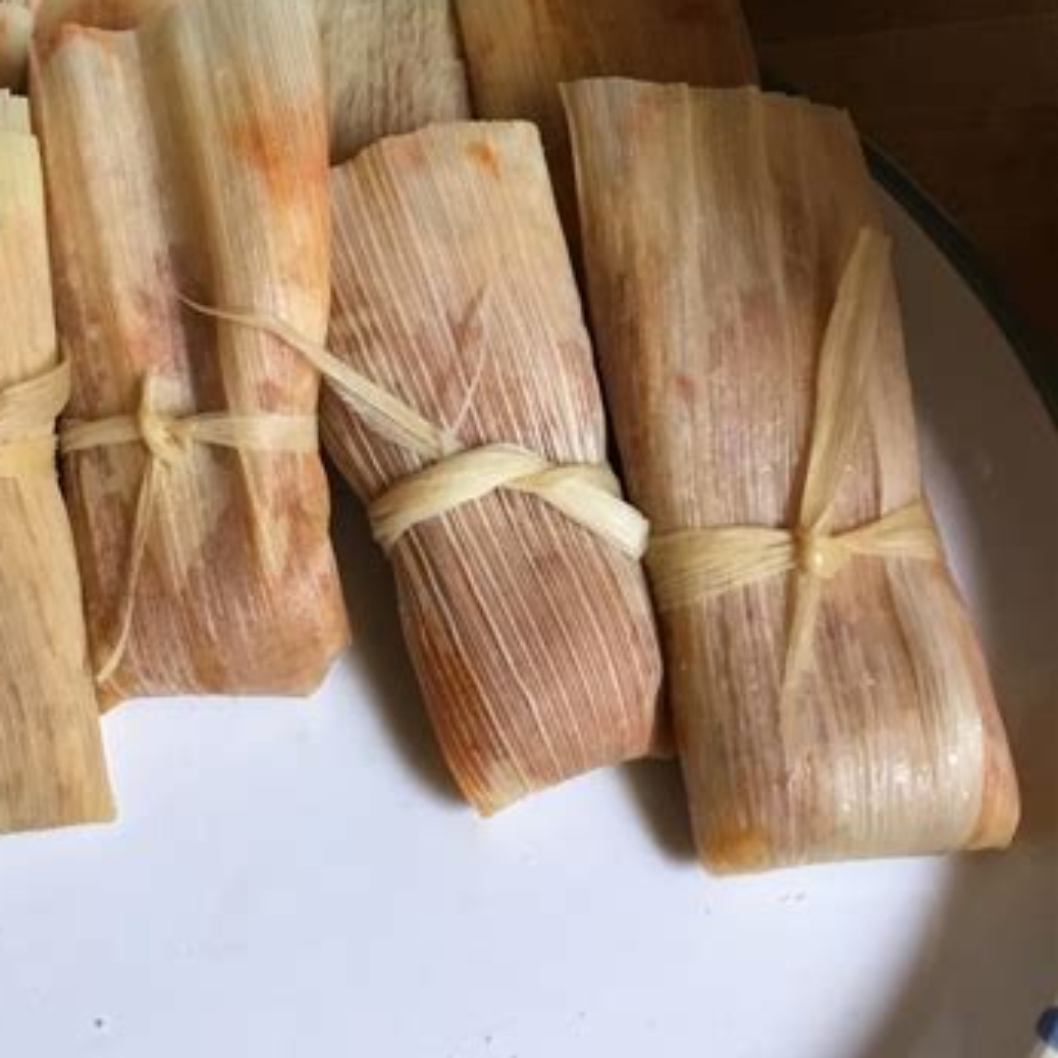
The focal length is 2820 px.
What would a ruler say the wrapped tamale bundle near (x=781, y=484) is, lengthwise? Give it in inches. 5.1 inches
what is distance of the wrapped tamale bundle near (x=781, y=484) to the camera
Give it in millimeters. 465 millimeters
